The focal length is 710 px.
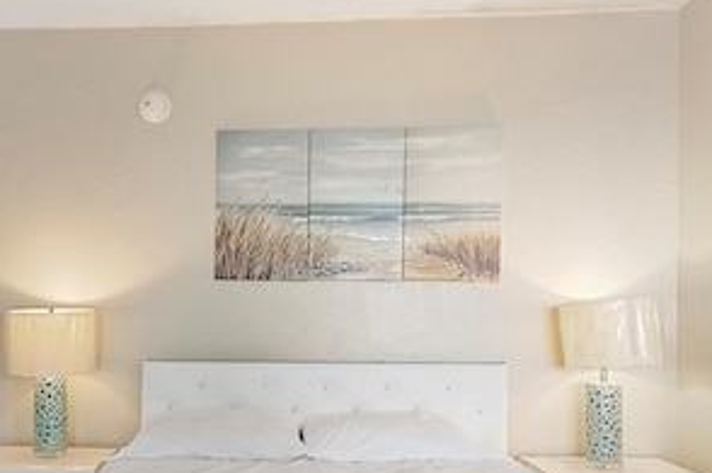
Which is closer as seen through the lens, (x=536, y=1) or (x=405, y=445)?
(x=405, y=445)

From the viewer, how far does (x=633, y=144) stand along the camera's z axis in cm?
334

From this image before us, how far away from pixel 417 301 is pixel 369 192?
0.53 metres

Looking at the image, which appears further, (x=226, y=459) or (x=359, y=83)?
(x=359, y=83)

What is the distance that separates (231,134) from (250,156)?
0.43 feet

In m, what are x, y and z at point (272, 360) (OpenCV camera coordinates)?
(-0.38, 0.56, 3.12)

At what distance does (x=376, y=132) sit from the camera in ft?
10.7

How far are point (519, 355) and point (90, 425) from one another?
76.6 inches

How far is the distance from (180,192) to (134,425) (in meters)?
1.07

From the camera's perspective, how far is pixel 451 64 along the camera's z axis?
333 centimetres

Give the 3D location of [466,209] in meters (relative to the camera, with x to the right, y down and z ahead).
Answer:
(0.46, -0.10, 3.25)

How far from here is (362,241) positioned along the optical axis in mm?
3204

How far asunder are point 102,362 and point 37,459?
521 millimetres

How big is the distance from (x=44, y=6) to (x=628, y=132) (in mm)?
2556

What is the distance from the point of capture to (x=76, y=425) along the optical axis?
3.04 m

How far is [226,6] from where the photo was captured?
3.08 metres

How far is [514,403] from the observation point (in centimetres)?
319

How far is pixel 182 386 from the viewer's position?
9.89 feet

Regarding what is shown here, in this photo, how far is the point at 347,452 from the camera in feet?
8.70

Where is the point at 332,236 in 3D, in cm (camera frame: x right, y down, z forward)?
(-12, 1, 319)

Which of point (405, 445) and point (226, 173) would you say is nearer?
point (405, 445)
